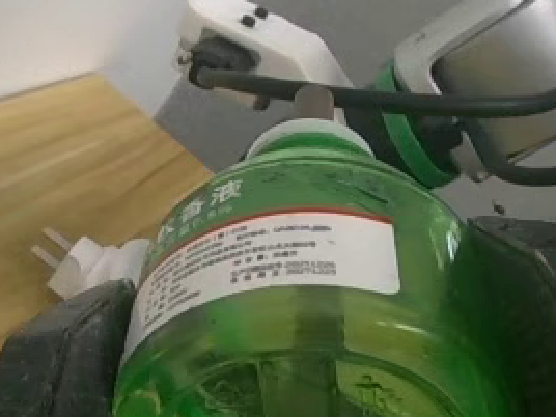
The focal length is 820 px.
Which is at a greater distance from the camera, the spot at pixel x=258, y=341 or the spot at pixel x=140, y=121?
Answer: the spot at pixel x=140, y=121
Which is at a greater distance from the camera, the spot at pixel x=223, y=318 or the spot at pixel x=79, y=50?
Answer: the spot at pixel x=79, y=50
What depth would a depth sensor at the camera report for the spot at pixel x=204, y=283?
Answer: 8.5 centimetres
